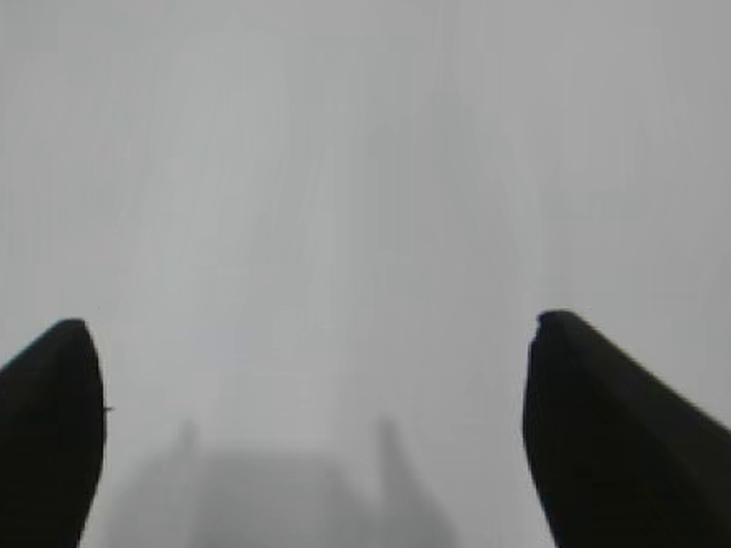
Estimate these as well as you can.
Query: Along the camera's optical axis, how much farther is the spot at pixel x=104, y=134 than the spot at pixel x=367, y=533? No need to be exact. Say it as you would aloud.
Result: Eight centimetres
Query: Given 69 centimetres, is the spot at pixel x=435, y=407 nearer the camera than that? Return a boolean.
Result: True
Query: Report the depth difference of the spot at pixel x=708, y=127 with respect to the spot at pixel x=333, y=387. No need to be exact. Say it as you would aloud.
Result: Eight centimetres
Query: Work out which of the spot at pixel x=473, y=538 and the spot at pixel x=565, y=150 is closer to the camera.
Result: The spot at pixel x=473, y=538
Query: Measure how far the spot at pixel x=333, y=387 and the spot at pixel x=473, y=538 are from each other. No need to be exact. Say it as you would aloud.
Result: Seven centimetres
